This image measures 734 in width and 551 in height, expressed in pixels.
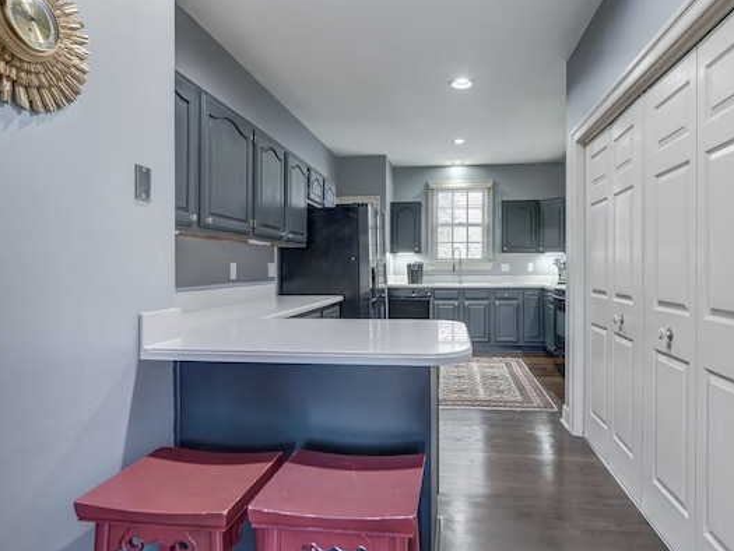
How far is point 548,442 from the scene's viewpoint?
2.63 m

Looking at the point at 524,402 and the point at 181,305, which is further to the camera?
the point at 524,402

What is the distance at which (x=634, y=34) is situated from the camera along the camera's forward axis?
180 cm

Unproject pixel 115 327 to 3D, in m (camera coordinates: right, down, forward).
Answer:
(-0.71, 0.15, 1.28)

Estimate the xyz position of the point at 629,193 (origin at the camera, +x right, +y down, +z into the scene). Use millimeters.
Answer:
(1227, -381, 1957)

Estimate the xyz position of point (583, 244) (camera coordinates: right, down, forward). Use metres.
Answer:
(1.35, -0.20, 2.63)

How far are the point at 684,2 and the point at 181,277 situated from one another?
2.60 metres

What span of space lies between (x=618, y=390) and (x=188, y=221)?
2.26 meters

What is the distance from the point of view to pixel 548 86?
11.0 feet

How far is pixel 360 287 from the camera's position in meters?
3.84

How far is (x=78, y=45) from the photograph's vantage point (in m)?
1.13

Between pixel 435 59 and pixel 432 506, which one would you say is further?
pixel 435 59

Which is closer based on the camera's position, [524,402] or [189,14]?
[189,14]

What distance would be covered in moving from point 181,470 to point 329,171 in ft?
15.0

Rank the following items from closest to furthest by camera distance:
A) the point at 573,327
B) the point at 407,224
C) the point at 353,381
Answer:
1. the point at 353,381
2. the point at 573,327
3. the point at 407,224

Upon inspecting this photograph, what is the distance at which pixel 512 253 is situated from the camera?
19.8 ft

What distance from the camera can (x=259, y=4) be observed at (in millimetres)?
2376

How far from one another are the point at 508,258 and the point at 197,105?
486 cm

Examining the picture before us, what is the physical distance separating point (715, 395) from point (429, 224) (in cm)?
503

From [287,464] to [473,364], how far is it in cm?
388

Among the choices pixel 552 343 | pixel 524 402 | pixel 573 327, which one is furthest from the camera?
pixel 552 343

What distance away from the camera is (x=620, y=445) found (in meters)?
2.12

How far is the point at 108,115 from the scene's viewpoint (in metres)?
1.23
